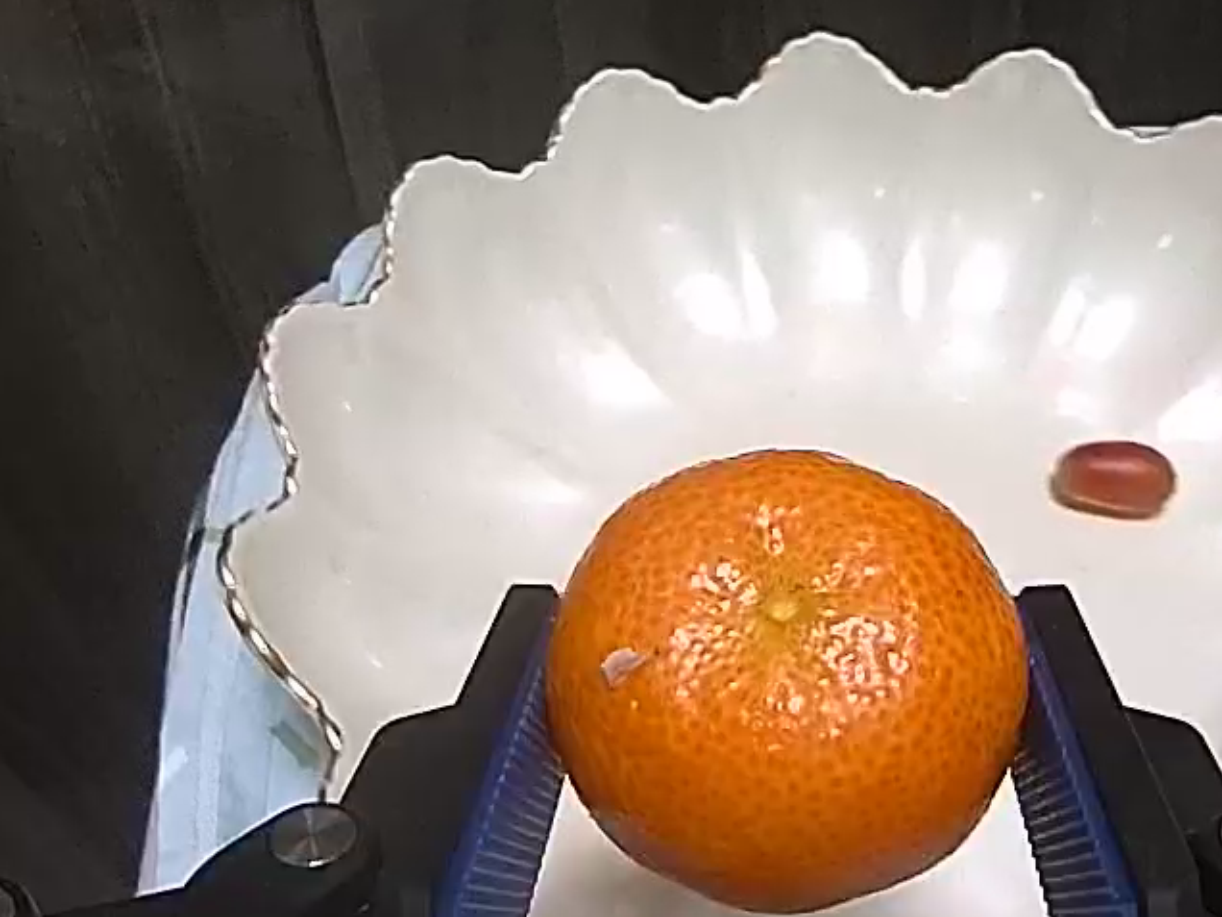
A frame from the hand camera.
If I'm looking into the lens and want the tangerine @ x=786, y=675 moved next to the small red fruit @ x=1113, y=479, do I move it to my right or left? left
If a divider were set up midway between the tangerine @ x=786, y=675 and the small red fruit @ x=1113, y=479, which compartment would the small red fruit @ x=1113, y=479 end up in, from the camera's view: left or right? right
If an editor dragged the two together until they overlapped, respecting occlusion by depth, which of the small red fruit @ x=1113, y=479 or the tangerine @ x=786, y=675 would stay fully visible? the tangerine
